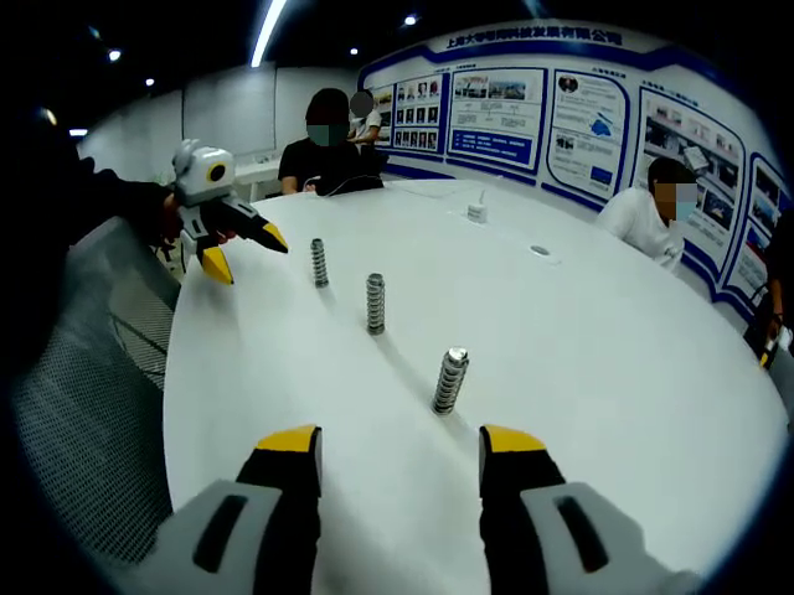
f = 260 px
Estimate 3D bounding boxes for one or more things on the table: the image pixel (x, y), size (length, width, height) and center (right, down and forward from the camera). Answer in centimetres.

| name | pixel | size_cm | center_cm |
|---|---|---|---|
| metal spring | [455, 361] | [1.3, 1.2, 5.8] | [3.3, 5.7, 15.9] |

